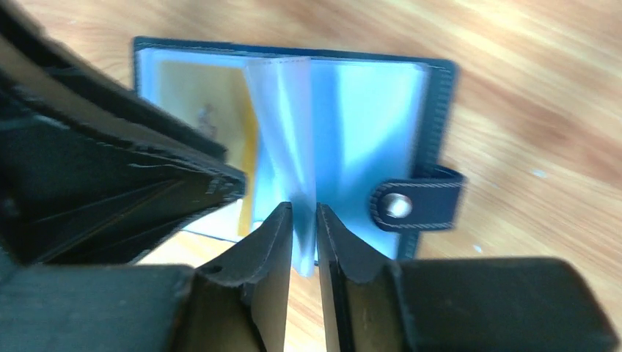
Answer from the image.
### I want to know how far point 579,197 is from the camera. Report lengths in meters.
0.123

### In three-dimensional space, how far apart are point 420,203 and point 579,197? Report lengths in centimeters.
6.5

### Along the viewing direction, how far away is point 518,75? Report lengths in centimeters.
12.0

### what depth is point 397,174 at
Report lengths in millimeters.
133

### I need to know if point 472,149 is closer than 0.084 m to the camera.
no

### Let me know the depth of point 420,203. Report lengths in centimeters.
11.9

